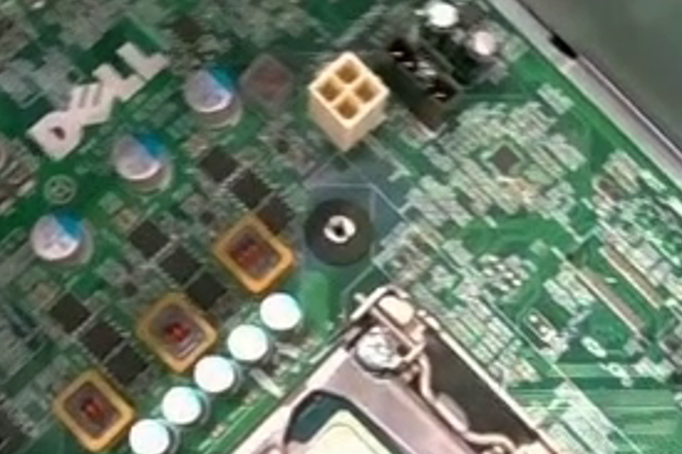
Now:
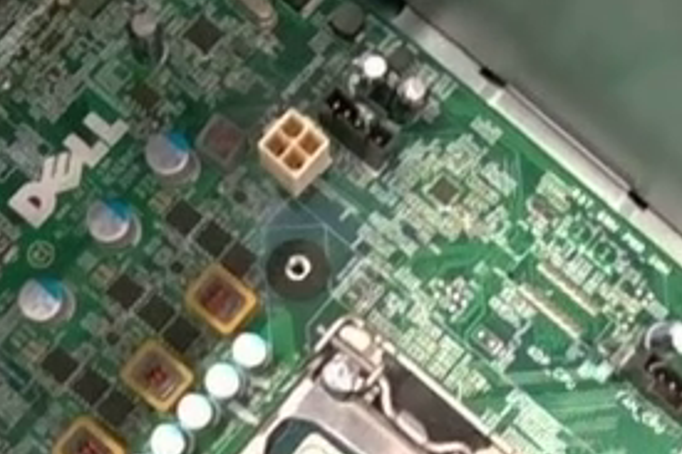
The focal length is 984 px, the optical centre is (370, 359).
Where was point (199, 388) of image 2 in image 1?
[221, 349]
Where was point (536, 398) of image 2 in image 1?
[589, 393]
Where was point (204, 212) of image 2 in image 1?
[242, 160]
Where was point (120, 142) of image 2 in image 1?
[156, 77]
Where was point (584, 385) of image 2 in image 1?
[641, 384]
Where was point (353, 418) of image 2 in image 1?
[388, 397]
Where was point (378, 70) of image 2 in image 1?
[446, 20]
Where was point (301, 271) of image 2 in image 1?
[342, 233]
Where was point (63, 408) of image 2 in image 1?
[68, 360]
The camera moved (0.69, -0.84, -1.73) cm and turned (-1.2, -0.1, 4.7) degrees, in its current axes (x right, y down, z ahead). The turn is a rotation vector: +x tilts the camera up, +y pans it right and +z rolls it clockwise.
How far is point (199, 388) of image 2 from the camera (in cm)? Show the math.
Match in image 1: (221, 349)
Lens distortion: small
With the camera's turn undone = (221, 349) rotated by (1.2, 0.1, -4.7) degrees = (222, 341)
Parallax in y = 341 - 388 = -47 px
Pixels from centre = 341 - 359 = -18 px
Depth = (focal length × move down - pixels from centre × move ahead) / parallax = (984 × (-0.84) - (-18) × (-1.73)) / (-47) = (-826.56 - 31.14) / (-47) = -857.7 / (-47) = 18.2 cm
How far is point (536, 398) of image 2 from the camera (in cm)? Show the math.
Match in image 1: (589, 393)
Lens distortion: small
With the camera's turn undone = (589, 393) rotated by (1.2, 0.1, -4.7) degrees = (592, 354)
Parallax in x = 592 - 536 = 56 px
Pixels from centre = 592 - 370 = 222 px
Depth = (focal length × move right - pixels from centre × move ahead) / parallax = (984 × 0.69 - 222 × (-1.73)) / 56 = (678.96 - (-384.06)) / 56 = 1063.02 / 56 = 19.0 cm
